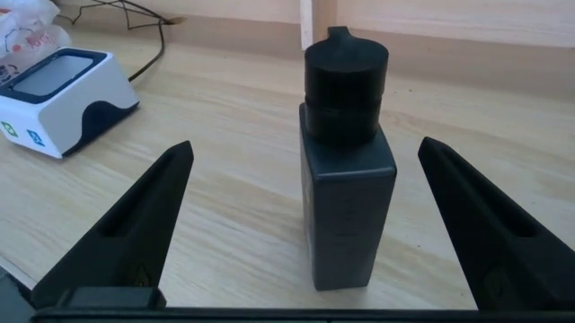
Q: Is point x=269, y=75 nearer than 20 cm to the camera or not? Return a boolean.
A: false
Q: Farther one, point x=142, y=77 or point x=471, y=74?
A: Point x=142, y=77 sits farther back.
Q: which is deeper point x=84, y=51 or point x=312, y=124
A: Point x=84, y=51 is the farther one.
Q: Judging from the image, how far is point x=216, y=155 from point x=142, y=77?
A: I'd say 23.6 cm.
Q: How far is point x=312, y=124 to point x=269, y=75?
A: They're about 28.9 cm apart.
